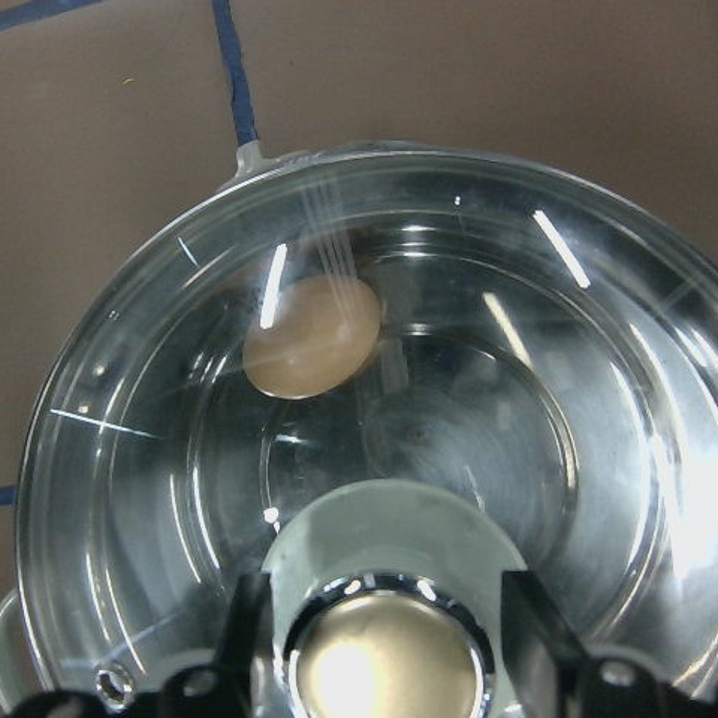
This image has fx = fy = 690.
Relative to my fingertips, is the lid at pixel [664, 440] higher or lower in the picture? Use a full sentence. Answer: The lid at pixel [664, 440] is higher in the picture.
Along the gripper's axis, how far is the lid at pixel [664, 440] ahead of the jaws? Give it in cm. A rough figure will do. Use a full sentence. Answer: The remaining forward travel before the fingers are even with the lid at pixel [664, 440] is 8 cm.
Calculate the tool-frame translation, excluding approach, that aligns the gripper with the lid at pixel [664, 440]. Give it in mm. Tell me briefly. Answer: Move 103 mm to the right and 23 mm up.
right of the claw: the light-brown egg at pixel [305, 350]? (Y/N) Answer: N
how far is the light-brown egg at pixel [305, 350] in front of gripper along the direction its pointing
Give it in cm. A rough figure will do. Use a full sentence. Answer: Along the tool axis, the light-brown egg at pixel [305, 350] sits beyond the tool tip by 11 cm.
